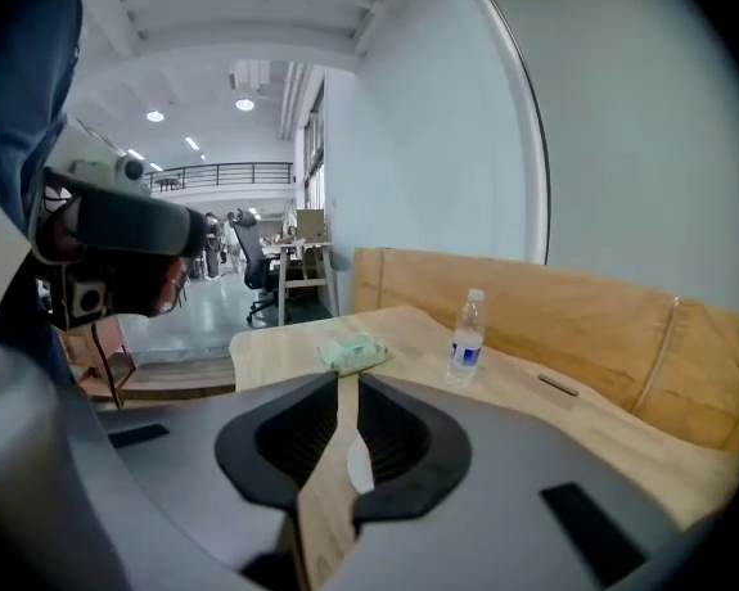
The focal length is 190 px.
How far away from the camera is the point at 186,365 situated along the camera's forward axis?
121.3 centimetres

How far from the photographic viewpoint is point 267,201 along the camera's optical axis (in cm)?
533.0

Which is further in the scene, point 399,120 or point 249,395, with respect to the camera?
point 399,120

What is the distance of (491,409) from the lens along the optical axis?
7.1 cm

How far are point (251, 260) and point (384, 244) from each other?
52.20 inches

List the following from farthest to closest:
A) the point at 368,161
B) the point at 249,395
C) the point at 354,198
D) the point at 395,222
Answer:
the point at 354,198
the point at 368,161
the point at 395,222
the point at 249,395

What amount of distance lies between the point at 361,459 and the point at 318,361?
0.983 ft

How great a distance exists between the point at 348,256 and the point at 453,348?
155.2 cm

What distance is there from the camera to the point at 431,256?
0.834 meters

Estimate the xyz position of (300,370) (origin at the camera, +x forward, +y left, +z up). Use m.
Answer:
(0.471, 0.177, -0.198)

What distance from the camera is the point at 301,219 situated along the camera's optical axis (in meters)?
2.174

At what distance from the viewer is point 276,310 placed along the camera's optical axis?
199.9 centimetres

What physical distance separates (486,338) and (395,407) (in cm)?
69.4

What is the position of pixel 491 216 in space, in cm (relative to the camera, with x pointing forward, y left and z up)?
(58.9, -43.0, 26.7)

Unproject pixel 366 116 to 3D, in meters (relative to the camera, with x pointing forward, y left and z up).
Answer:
(1.177, -0.005, 1.412)

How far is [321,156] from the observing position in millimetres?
3230

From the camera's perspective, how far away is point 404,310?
90.8 centimetres

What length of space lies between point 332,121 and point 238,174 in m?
4.924

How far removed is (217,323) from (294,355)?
212.9cm

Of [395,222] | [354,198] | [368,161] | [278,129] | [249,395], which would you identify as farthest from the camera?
[278,129]

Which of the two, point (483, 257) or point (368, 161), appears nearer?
point (483, 257)

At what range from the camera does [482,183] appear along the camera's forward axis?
1.920 feet

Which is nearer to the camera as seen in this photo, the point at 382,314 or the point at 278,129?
the point at 382,314
